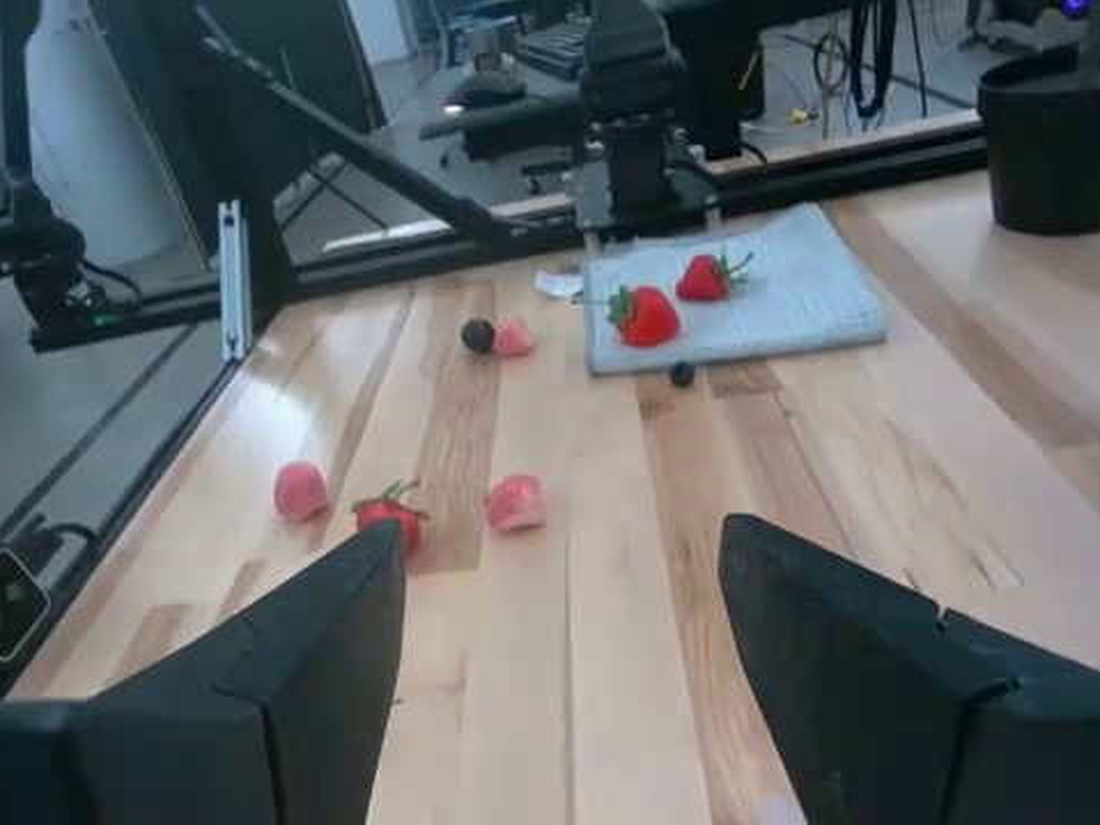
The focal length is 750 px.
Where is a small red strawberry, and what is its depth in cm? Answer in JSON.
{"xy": [641, 311], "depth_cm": 47.1}
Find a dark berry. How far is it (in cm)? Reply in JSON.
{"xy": [478, 332], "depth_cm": 53.8}
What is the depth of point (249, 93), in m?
0.65
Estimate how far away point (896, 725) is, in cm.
6.7
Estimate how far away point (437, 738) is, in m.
0.28
